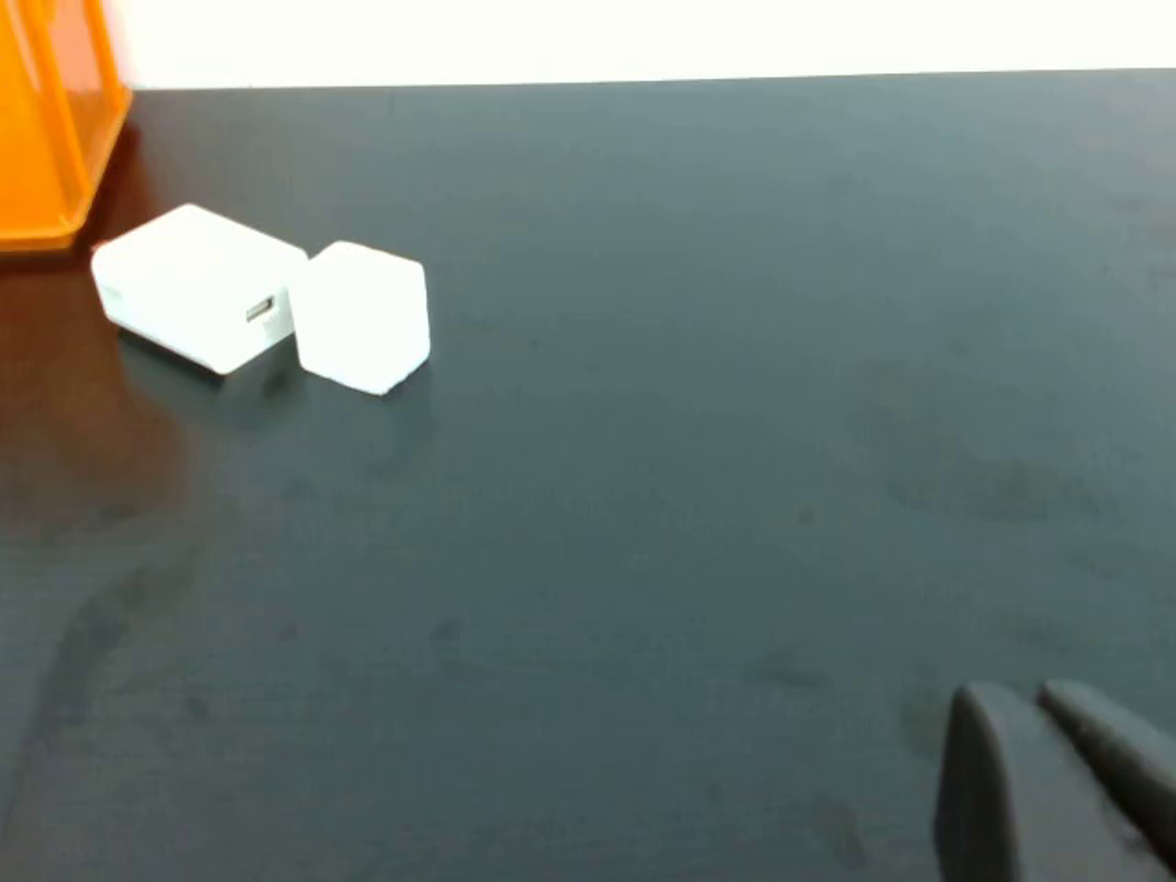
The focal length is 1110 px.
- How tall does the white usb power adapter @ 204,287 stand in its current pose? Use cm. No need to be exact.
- Its top is 3 centimeters up.
